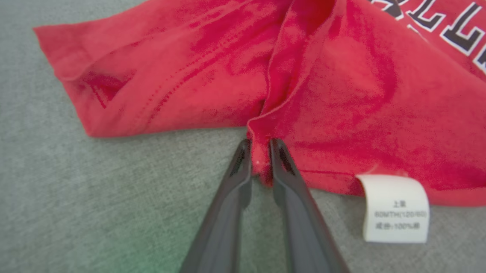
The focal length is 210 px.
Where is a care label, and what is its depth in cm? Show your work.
Position in the image: (396, 223)
Edge pixels: (393, 175), (393, 242)
Size in the image = 242 - 175 = 67 px
Physical size ≈ 2.6 cm
Depth = focal length × physical size / size in the image = 210 × 2.6 / 67 = 8.1 cm
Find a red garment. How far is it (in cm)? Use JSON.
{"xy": [263, 49], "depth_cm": 10.4}
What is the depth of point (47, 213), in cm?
7.6
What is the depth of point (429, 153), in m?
0.093
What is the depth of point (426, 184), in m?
0.094
